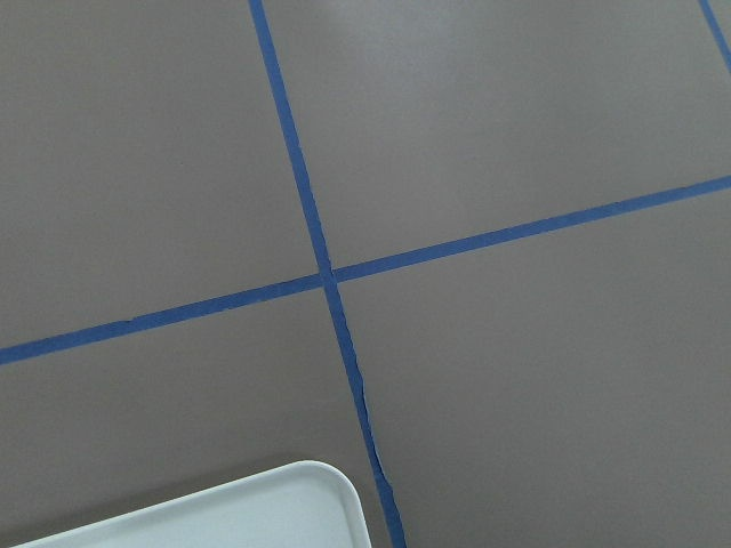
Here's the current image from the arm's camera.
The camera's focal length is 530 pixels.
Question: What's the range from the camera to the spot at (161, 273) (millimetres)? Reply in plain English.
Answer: The spot at (161, 273) has a depth from the camera of 355 millimetres.

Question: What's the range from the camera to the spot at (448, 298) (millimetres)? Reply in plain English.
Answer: The spot at (448, 298) has a depth from the camera of 383 millimetres.

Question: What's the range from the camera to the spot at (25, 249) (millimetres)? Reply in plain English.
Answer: The spot at (25, 249) has a depth from the camera of 345 millimetres.

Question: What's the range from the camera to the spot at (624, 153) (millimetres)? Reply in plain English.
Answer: The spot at (624, 153) has a depth from the camera of 431 millimetres.

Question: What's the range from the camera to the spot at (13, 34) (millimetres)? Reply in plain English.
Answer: The spot at (13, 34) has a depth from the camera of 373 millimetres.

